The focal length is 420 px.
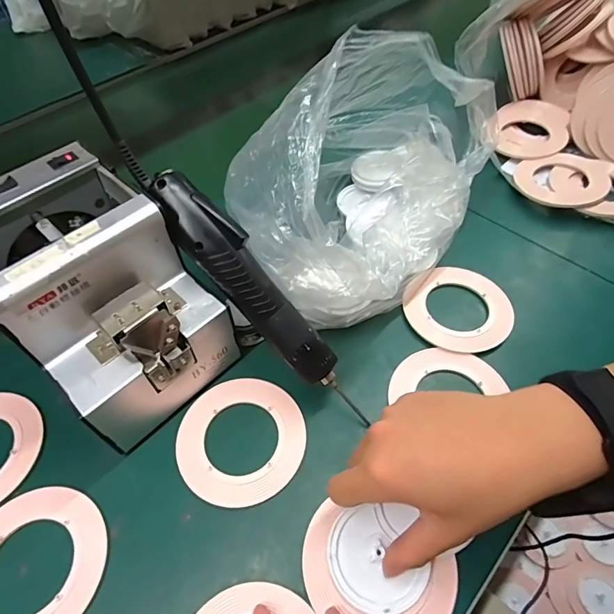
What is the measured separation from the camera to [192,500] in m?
0.317

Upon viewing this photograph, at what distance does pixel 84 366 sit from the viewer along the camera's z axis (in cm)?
29.7

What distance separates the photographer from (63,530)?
1.004 feet

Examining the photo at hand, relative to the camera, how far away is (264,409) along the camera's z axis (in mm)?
356

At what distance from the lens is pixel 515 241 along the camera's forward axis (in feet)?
1.531

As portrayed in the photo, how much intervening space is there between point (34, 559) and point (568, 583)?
81.9 cm

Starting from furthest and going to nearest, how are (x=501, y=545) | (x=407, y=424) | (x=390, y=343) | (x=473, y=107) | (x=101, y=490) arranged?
(x=473, y=107) > (x=390, y=343) > (x=101, y=490) > (x=501, y=545) > (x=407, y=424)

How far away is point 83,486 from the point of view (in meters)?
0.322

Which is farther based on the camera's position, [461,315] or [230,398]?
[461,315]

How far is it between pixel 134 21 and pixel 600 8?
0.736 meters

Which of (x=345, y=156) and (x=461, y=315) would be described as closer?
(x=461, y=315)

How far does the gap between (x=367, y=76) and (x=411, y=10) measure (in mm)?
1092

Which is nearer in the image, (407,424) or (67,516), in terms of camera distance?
(407,424)

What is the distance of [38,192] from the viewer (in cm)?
31.4

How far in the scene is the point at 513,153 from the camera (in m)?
0.545

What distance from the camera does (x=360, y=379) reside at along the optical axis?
37.8 cm

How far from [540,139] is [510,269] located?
23.7 cm

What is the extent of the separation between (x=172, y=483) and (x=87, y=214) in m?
0.226

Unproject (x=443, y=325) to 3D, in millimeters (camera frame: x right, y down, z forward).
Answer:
(130, 18, 401)

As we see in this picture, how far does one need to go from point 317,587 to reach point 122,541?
0.142 metres

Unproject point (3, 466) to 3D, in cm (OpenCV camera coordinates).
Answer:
(-24.1, 12.6, 33.5)

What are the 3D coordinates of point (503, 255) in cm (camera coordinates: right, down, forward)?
(21.0, -5.5, 45.1)

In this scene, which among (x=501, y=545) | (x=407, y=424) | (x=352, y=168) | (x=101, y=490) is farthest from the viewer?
(x=352, y=168)
